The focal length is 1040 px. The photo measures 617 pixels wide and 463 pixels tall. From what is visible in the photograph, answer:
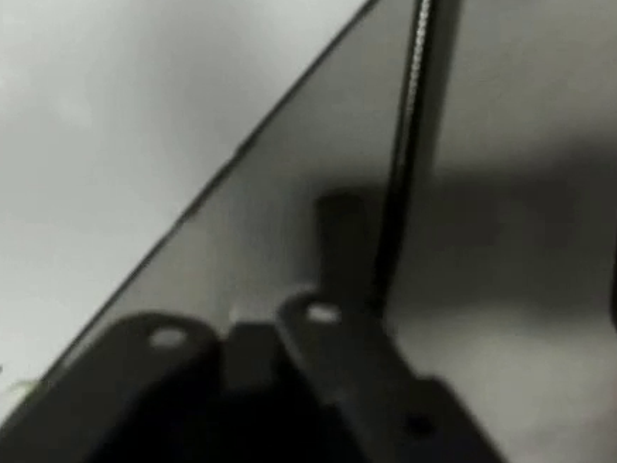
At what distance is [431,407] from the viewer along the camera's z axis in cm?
10.1

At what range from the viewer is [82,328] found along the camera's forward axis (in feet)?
0.56

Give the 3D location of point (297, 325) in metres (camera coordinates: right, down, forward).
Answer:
(-0.001, 0.011, 0.124)

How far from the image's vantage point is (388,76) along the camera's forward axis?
6.61 inches

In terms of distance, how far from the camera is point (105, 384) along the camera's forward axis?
11.1cm

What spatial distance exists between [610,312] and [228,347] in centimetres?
9.3

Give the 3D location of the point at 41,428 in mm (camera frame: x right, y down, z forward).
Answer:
(-26, 19, 104)

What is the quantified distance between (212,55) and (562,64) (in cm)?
6.0

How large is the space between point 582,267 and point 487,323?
2.0cm

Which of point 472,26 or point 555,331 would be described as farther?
point 555,331

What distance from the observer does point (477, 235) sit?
182 millimetres

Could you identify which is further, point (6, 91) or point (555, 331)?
point (555, 331)

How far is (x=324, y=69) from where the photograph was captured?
0.17 meters

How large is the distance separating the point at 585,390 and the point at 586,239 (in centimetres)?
3.1

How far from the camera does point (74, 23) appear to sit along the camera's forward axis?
15.4 cm

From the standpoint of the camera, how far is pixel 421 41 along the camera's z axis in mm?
166

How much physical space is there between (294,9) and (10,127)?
4.7 cm

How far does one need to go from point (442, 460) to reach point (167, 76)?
0.284ft

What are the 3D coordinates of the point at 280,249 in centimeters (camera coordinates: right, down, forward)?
(-0.5, 0.3, 17.4)

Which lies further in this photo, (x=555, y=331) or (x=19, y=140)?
(x=555, y=331)

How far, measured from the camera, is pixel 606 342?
0.20m
